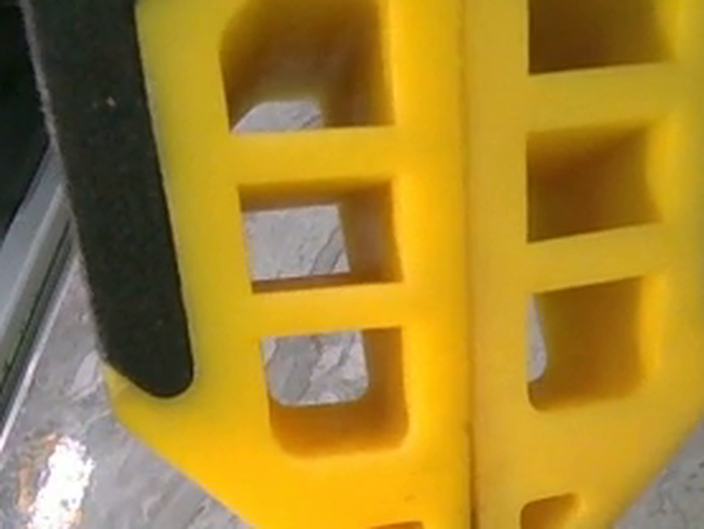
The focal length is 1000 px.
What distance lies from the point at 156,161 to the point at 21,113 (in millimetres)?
275

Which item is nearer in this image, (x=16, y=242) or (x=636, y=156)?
(x=636, y=156)

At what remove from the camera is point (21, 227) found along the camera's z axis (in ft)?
1.016

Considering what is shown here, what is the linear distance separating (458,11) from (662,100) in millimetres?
16

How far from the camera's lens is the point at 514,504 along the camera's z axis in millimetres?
78

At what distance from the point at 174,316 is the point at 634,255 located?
3.4 cm

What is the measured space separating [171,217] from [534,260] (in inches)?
1.01

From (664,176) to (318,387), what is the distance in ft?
0.706

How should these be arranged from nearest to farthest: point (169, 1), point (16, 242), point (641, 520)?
1. point (169, 1)
2. point (641, 520)
3. point (16, 242)

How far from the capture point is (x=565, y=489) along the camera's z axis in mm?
78

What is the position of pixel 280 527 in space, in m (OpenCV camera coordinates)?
(-0.005, 0.020, 0.075)

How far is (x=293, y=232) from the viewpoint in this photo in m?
0.311

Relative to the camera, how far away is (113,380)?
7.0cm

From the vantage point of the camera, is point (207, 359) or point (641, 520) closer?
point (207, 359)

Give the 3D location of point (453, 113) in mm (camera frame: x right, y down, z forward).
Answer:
(7, -10, 68)

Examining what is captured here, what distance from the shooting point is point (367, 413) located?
8.2 cm

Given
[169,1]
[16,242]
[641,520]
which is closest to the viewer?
[169,1]

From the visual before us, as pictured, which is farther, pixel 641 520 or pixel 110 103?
pixel 641 520

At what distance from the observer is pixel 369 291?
71 mm

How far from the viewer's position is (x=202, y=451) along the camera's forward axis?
2.85 inches

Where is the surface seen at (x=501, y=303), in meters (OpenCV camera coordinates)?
(0.011, 0.003, 0.072)

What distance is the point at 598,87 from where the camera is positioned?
6.9 cm
